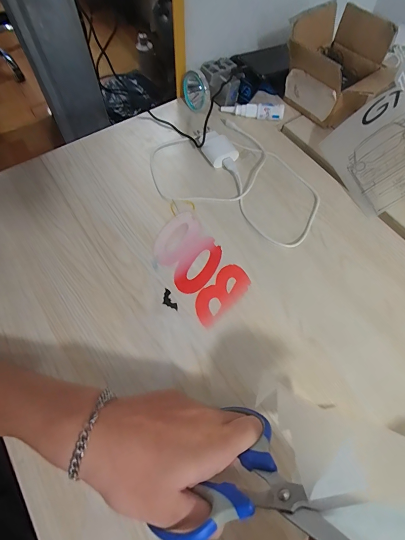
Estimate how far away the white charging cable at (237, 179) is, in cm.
46.6
